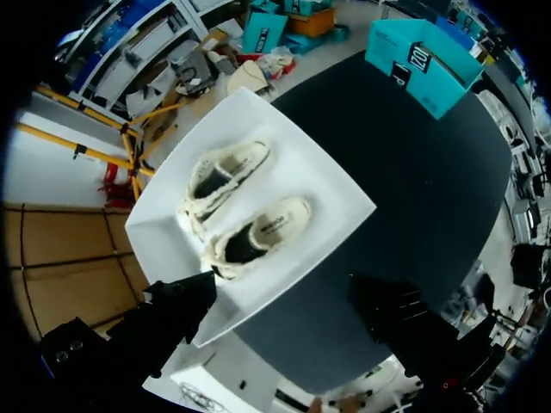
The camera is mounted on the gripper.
- Does the point at (219, 292) lie beyond 0.8m of the camera?
- No.
- Estimate the distance between the camera and the point at (174, 241). (in m)
- 0.415m.
- Tell me how far into the scene the point at (184, 86) sits, measured from the camera. (in m)
- 1.082m.
- In this picture, how far from the camera is the point at (185, 203), in m?
- 0.337m.
